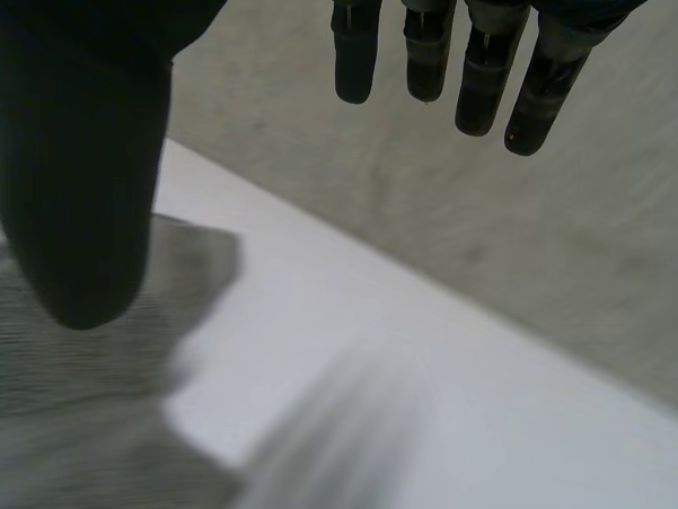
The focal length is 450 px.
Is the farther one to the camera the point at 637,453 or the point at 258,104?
the point at 258,104

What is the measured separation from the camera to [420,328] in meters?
0.585

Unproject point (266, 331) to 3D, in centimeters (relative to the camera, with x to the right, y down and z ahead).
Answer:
(-8.1, 8.6, 50.0)

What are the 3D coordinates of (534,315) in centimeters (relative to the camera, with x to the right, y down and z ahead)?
(28.7, 8.9, 65.1)

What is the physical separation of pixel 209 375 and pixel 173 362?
37mm

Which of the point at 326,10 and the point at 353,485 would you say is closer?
the point at 353,485

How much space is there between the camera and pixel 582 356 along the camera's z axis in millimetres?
636

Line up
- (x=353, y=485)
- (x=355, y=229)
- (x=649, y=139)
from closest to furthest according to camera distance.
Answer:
(x=353, y=485), (x=649, y=139), (x=355, y=229)

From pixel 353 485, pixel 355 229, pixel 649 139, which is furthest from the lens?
pixel 355 229

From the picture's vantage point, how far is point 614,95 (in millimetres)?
545

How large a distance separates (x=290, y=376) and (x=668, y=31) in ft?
1.898

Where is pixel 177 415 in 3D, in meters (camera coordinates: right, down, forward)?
(-0.140, 0.140, 0.385)

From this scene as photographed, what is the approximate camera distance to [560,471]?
1.486 ft

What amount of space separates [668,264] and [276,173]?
593mm

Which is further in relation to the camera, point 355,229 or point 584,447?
point 355,229

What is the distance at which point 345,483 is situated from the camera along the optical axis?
1.237ft

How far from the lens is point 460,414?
480 millimetres

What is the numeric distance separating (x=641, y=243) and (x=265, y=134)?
58.7cm

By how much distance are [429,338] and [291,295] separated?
0.186 m

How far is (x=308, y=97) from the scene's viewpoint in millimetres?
718

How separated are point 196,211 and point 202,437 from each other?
371 millimetres

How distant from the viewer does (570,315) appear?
24.81 inches

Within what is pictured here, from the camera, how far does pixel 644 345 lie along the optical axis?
0.598 m
